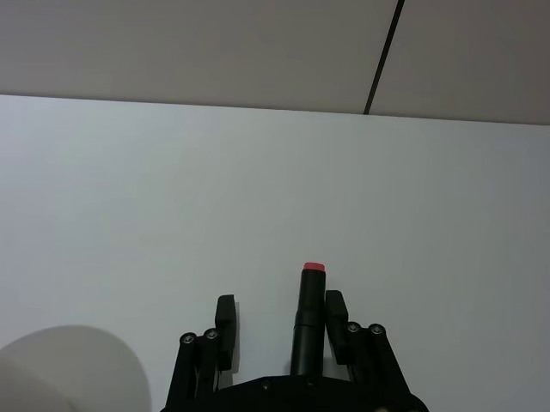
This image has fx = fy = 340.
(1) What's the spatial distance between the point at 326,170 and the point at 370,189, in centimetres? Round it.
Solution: Approximately 4 cm.
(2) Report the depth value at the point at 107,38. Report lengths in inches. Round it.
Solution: 11 in from the camera.
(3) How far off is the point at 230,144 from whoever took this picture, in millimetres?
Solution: Estimated at 307 mm.
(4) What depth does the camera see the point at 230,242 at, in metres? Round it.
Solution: Roughly 0.25 m from the viewpoint.
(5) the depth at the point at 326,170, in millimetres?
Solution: Depth: 297 mm.
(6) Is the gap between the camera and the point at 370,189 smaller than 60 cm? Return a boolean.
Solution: True
